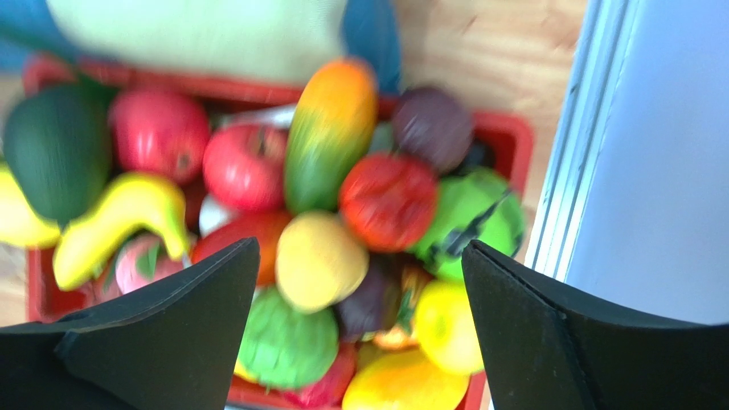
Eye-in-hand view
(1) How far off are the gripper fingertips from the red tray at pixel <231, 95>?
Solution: 22.1 cm.
